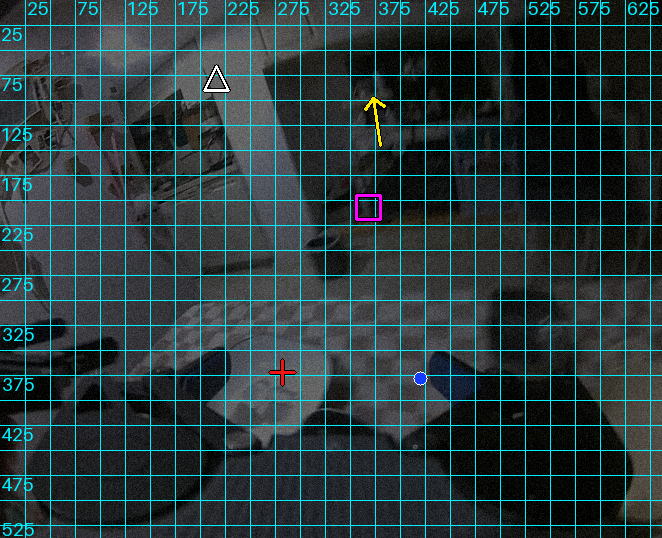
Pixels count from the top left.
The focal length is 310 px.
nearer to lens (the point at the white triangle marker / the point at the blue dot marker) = point at the blue dot marker
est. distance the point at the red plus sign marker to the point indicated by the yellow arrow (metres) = 1.64
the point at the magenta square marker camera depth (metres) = 1.89
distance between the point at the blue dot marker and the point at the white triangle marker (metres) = 2.05
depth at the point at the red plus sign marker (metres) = 0.38
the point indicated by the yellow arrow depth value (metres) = 1.50
